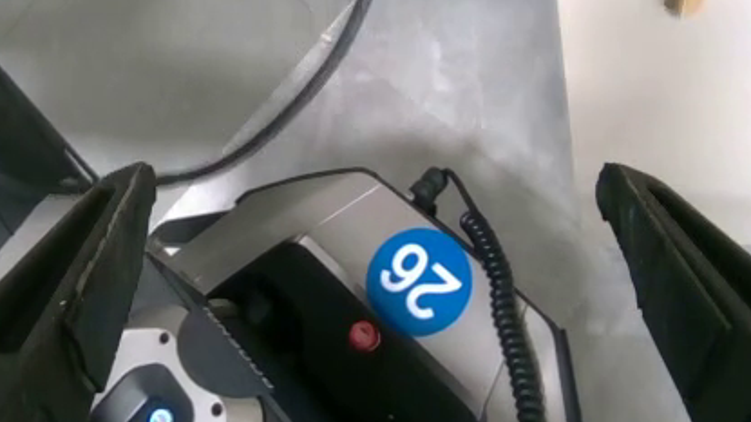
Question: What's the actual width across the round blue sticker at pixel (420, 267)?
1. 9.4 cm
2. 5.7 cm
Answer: 1.

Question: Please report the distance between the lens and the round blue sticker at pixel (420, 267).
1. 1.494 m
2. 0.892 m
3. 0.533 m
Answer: 3.

